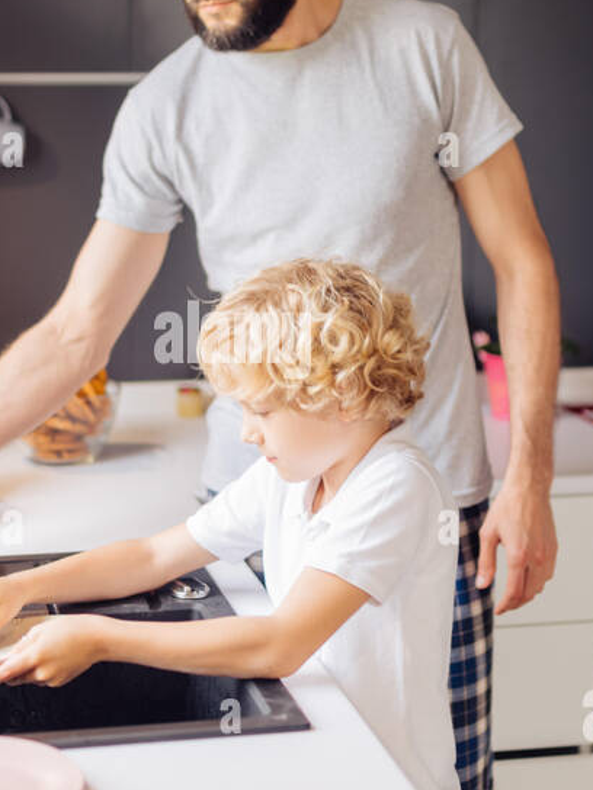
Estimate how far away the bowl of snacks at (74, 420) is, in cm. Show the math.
Edge pixels: (31, 459), (110, 388)
Actual span ≈ 16.0 cm
Span in the image = √((110 − 31)² + (459 − 388)²) = 106 px
Focal length ≈ 1610 px
Distance = focal length × actual span ÷ span in the image = 1610 × 16.0 ÷ 106 = 243.0 cm
